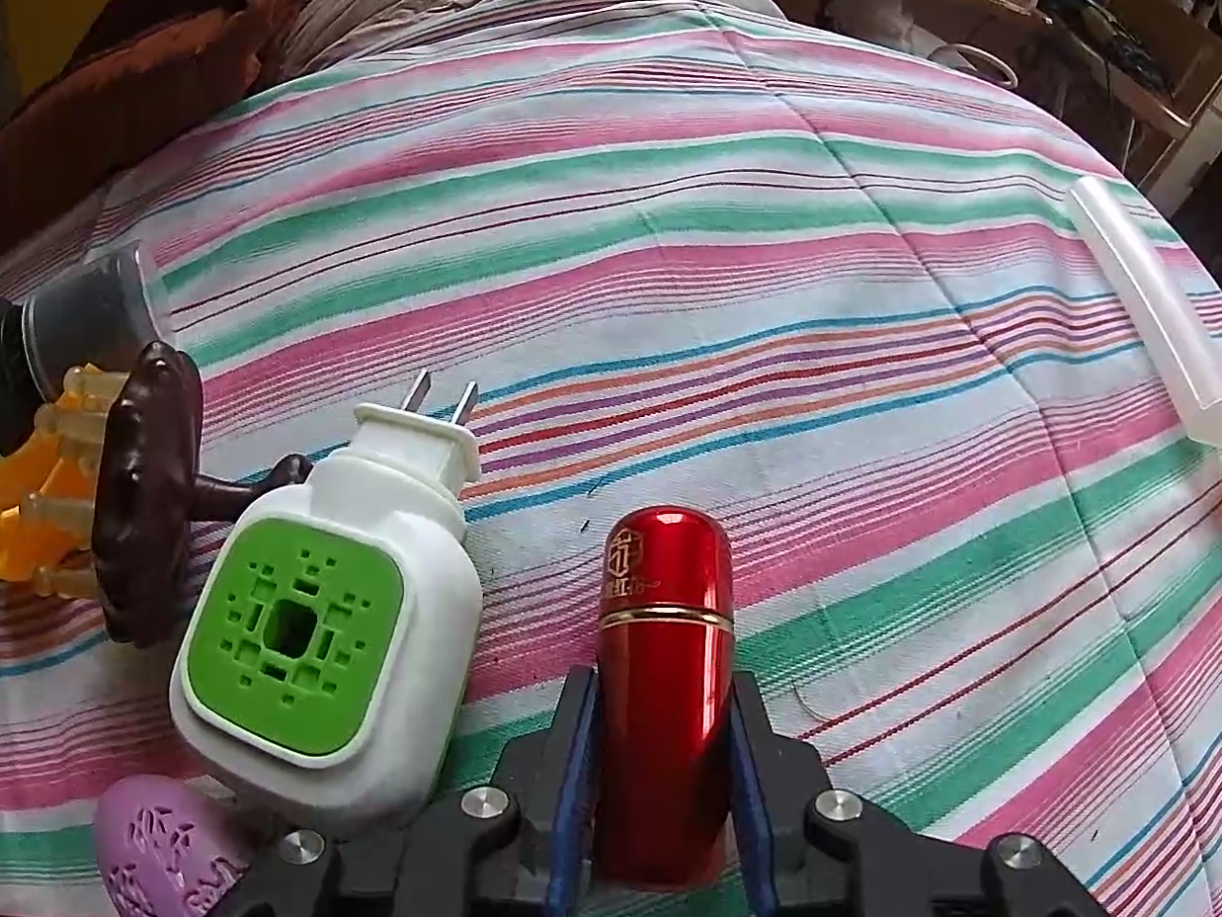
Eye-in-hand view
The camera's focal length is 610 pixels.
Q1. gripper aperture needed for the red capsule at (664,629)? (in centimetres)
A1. 2.3 cm

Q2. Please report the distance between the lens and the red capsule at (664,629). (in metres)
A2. 0.106 m

